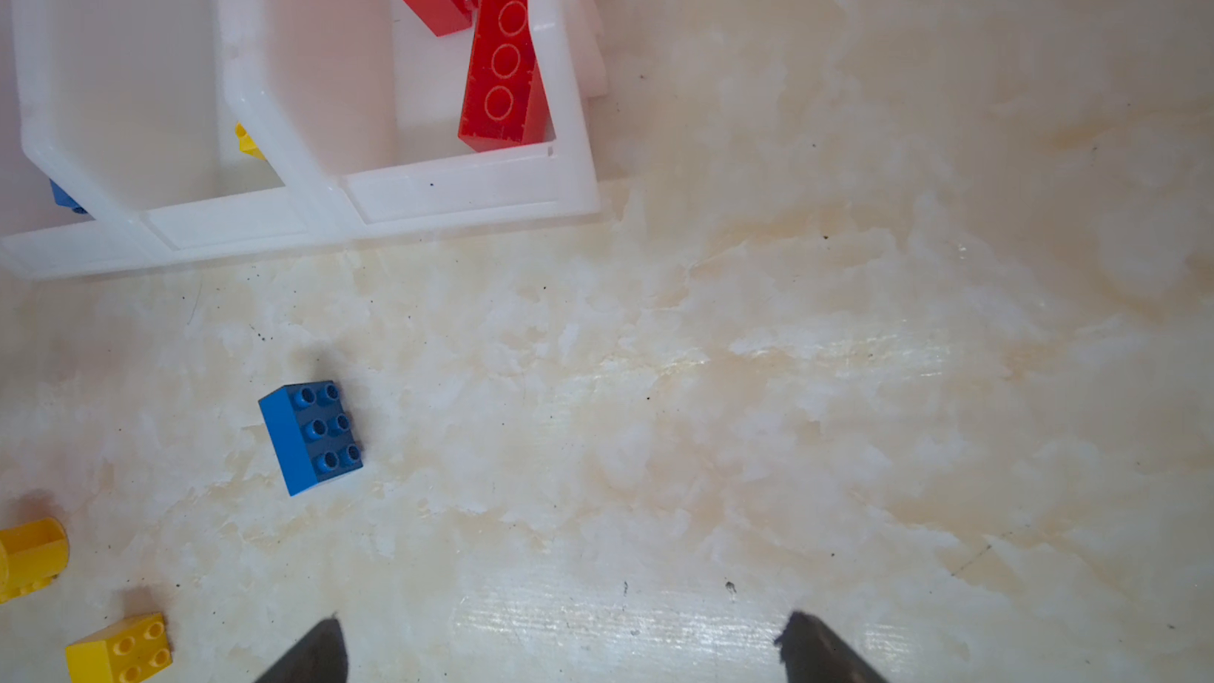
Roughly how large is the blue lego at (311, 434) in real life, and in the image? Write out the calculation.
Physical size ≈ 4.7 cm
Edge pixels: (294, 384), (327, 479)
Apparent size = sqrt((327 - 294)^2 + (479 - 384)^2) = 101 px
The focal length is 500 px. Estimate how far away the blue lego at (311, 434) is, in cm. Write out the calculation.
Distance from the camera = focal length * physical size / apparent size = 500 * 4.7 / 101 = 23.3 cm
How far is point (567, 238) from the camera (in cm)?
22.8
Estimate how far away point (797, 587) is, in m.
0.203
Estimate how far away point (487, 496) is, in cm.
24.5
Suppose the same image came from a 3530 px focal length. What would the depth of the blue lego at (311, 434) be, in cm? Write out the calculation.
Distance from the camera = focal length * physical size / apparent size = 3530 * 4.7 / 101 = 164.3 cm
